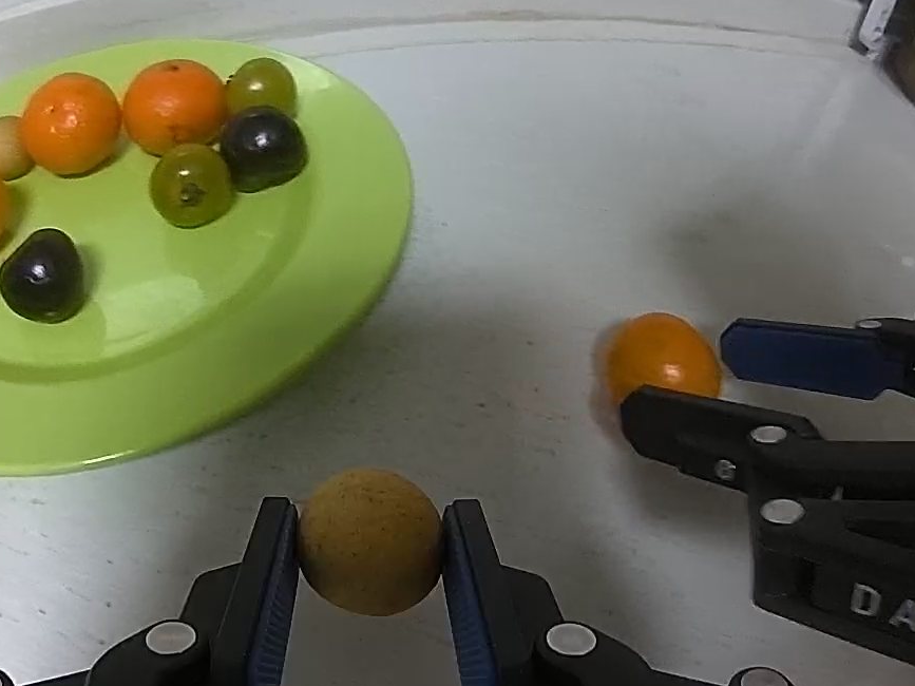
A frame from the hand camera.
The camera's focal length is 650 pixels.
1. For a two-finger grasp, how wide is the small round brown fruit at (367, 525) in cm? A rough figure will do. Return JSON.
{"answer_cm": 2}
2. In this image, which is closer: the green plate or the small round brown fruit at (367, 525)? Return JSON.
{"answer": "small round brown fruit"}
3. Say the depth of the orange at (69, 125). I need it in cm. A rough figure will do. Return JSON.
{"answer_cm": 21}
